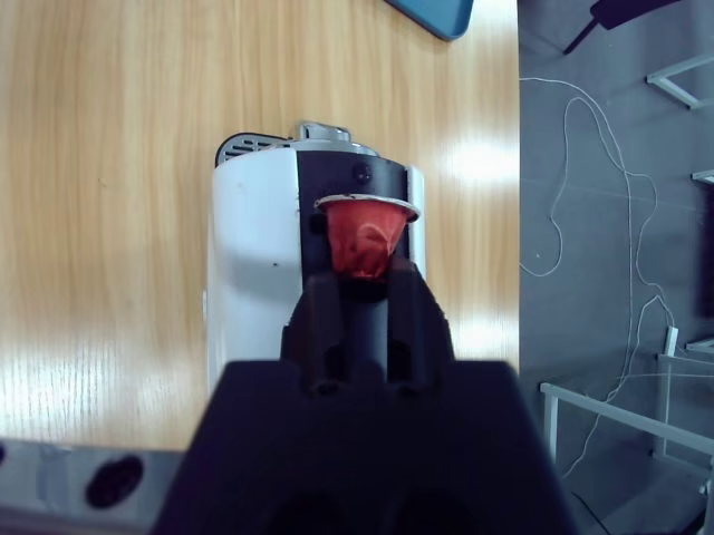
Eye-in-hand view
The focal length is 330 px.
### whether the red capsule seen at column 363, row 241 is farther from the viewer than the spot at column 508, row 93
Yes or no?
no

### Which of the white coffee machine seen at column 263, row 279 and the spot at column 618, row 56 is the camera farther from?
The spot at column 618, row 56.

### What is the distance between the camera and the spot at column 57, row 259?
I'd say 25.2 centimeters.

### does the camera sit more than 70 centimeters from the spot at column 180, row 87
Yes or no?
no

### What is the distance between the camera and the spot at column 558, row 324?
About 169.0 centimeters from the camera.

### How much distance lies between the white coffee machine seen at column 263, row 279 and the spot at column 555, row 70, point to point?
approx 204.9 centimeters

